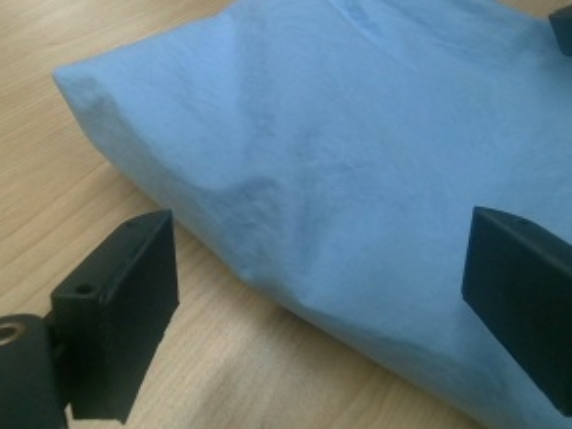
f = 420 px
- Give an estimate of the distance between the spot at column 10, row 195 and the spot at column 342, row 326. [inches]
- 6.0 inches
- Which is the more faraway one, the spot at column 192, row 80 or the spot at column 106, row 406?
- The spot at column 192, row 80
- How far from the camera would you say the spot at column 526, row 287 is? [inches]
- 3.0 inches
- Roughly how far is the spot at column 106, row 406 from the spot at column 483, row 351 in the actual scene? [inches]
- 3.3 inches
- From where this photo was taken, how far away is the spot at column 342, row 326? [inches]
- 4.4 inches
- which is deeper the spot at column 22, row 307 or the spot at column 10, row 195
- The spot at column 10, row 195
